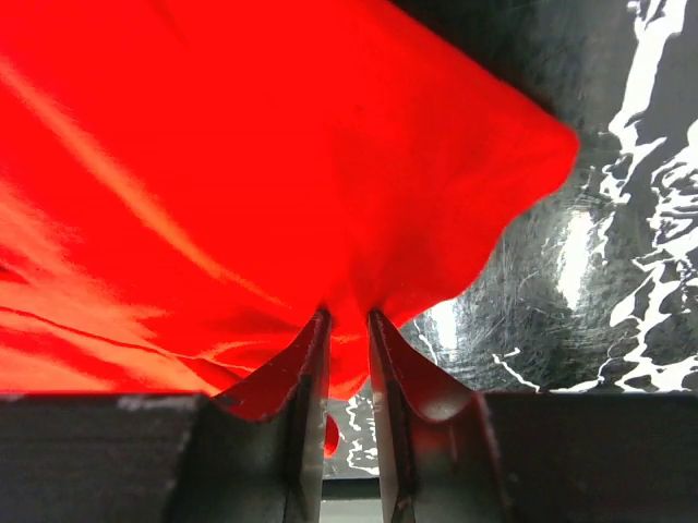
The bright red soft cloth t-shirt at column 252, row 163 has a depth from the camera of 11.1 cm.
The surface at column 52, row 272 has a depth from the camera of 13.8 cm.
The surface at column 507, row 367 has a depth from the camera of 17.1 cm.
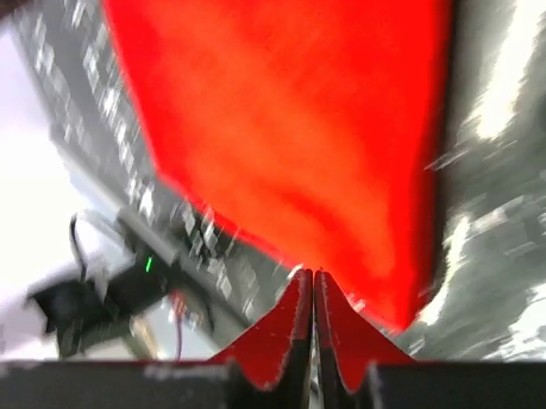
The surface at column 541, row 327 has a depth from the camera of 18.1 cm.
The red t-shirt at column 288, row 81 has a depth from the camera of 20.8 cm.
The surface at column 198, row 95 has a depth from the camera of 28.2 cm.
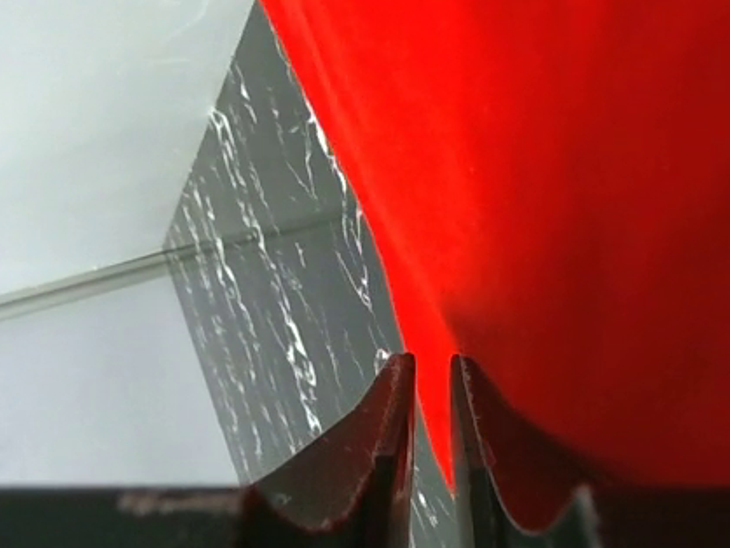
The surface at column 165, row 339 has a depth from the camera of 100.7 cm.
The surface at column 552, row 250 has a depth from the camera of 14.0 cm.
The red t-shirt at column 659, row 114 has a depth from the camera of 11.9 cm.
